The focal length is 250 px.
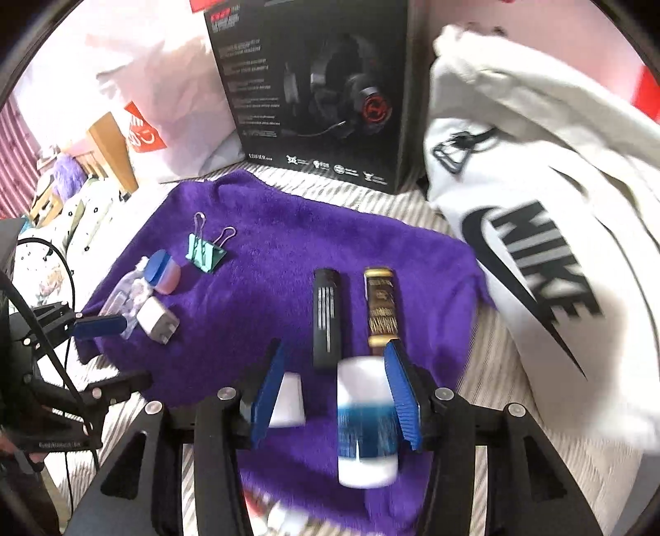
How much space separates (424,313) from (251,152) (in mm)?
288

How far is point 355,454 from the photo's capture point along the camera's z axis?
114 mm

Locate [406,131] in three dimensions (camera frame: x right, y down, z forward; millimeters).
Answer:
(64, -136, 196)

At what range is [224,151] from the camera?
0.962ft

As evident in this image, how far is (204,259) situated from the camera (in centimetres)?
21.8

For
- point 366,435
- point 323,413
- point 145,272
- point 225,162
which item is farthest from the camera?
point 225,162

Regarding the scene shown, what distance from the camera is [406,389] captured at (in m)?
0.083

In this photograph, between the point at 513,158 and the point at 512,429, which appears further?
the point at 513,158

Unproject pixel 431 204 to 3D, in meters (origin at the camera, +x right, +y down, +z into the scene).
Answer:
(0.095, -0.076, 0.230)

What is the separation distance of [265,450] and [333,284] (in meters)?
0.134

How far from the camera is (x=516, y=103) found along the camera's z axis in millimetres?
96

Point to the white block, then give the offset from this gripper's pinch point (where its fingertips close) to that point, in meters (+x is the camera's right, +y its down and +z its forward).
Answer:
(288, 400), offset (-0.030, 0.036, 0.011)

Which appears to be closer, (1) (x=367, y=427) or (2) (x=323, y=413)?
(1) (x=367, y=427)

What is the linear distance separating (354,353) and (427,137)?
7.84 inches

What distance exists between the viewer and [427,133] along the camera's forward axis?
0.198m

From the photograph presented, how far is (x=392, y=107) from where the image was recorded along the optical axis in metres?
0.176

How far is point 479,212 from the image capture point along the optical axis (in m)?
0.158

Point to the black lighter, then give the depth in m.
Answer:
(327, 316), 0.181 m

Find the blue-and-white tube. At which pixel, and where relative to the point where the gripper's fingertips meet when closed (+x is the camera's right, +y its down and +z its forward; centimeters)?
[367,424], offset (1.6, 4.2, -0.7)

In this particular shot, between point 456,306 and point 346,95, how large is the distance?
0.198 metres
